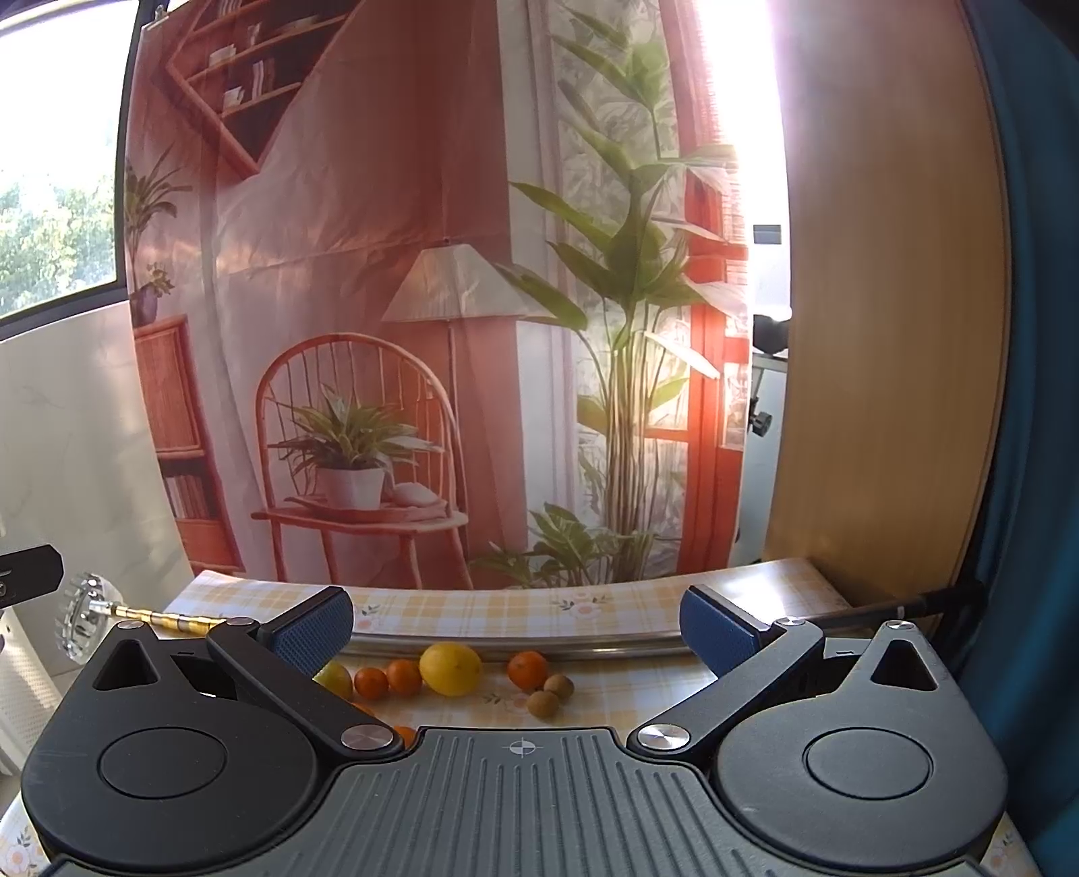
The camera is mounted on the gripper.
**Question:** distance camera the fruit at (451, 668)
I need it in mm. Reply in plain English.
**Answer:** It's 445 millimetres away.

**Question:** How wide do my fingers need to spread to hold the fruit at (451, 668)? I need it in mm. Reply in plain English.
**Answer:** The fruit at (451, 668): about 60 millimetres.

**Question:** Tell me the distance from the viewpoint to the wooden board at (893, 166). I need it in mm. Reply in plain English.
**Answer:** I'd say 391 millimetres.

